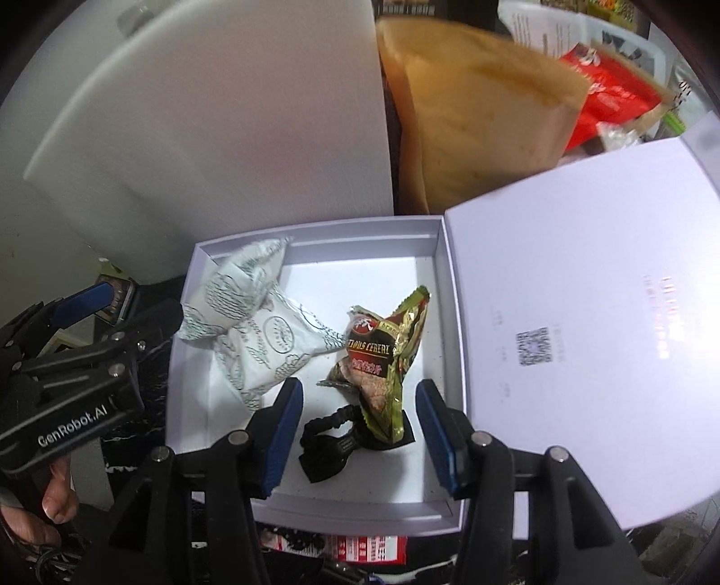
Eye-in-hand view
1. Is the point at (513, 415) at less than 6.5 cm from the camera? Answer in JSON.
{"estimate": false}
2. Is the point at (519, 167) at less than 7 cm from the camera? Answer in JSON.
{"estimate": false}
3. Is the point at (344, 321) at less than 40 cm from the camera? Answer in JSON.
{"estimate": true}
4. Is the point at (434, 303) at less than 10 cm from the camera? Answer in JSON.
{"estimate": false}
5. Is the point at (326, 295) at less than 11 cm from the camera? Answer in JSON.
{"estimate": false}
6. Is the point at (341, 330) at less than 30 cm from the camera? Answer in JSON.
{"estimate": true}
